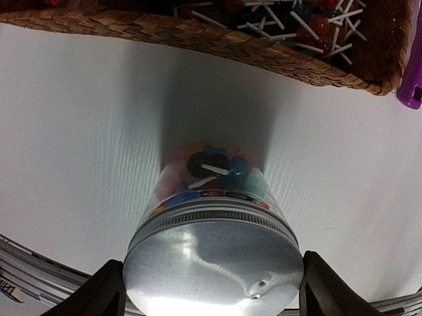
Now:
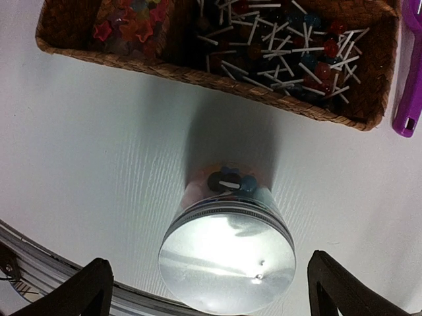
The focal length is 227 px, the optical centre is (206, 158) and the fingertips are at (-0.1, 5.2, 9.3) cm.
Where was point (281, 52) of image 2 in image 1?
[267, 1]
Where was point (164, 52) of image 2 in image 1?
[112, 1]
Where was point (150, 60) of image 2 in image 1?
[90, 8]
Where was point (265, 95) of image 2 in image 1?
[247, 43]
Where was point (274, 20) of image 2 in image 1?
out of view
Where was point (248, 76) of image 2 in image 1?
[225, 28]
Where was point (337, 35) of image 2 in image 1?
out of view
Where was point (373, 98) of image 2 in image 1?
[385, 57]
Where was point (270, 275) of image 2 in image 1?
[269, 292]
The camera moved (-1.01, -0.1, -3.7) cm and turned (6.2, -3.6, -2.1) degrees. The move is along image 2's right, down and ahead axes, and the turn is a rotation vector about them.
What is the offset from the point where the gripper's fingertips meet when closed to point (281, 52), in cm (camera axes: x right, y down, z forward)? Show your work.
Match in image 1: (267, 1)
Lens distortion: too large to triangulate
Depth ~ 16.2 cm
Right of the camera ~ 6.0 cm
Down from the camera ~ -8.5 cm
Offset = (right, down, depth) - fingertips = (6.0, -8.5, 16.2) - (-0.1, 5.2, 9.3) = (6.1, -13.7, 6.9) cm
Would the fingertips close on that exact spot? no
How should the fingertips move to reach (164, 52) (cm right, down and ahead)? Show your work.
Match in image 1: (112, 1)
Lens distortion: too large to triangulate
Depth ~ 12.6 cm
Right of the camera ~ -2.5 cm
Down from the camera ~ -6.4 cm
Offset = (right, down, depth) - fingertips = (-2.5, -6.4, 12.6) - (-0.1, 5.2, 9.3) = (-2.4, -11.6, 3.3) cm
Would the fingertips close on that exact spot? no
